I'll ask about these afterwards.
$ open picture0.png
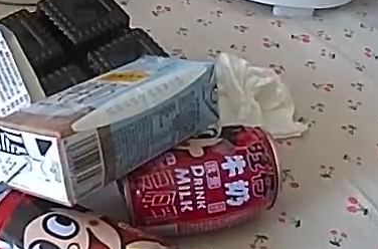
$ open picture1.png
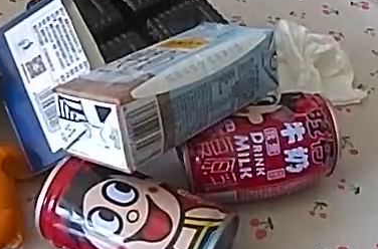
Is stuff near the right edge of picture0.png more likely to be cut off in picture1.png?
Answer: yes
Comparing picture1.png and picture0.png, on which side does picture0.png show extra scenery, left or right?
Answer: right
